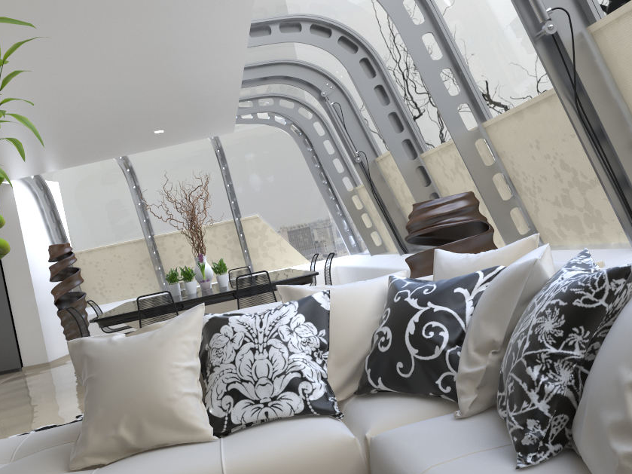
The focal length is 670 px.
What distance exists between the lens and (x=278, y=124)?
10.6 m

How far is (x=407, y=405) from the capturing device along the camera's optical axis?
237 cm

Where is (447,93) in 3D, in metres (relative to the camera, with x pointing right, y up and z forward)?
(0.99, 1.08, 5.02)

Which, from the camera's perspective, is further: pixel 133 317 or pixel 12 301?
pixel 12 301

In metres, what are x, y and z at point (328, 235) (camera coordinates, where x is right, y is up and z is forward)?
(0.22, 0.03, 11.58)

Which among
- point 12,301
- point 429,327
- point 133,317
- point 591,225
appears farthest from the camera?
point 12,301

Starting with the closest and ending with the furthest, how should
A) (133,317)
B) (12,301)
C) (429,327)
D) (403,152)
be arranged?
(429,327)
(403,152)
(133,317)
(12,301)

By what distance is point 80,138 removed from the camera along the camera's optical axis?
8276mm

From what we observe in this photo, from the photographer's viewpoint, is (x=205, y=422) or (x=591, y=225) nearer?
(x=205, y=422)

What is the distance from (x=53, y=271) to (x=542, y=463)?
9.74 m

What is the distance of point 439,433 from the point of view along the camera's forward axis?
1.98 m

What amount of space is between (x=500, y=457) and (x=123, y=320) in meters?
5.97

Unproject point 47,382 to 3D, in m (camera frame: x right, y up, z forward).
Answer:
(-3.45, -1.87, 8.67)

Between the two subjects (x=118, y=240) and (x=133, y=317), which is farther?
(x=118, y=240)

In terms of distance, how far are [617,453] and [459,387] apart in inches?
34.0

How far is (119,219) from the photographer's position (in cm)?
1161

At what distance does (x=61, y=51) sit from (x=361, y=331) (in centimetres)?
366

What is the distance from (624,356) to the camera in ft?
4.42

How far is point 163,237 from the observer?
457 inches

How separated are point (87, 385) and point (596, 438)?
1.91 meters

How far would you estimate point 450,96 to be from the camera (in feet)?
16.5

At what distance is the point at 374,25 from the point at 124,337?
4256 millimetres

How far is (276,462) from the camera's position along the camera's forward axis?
2191mm
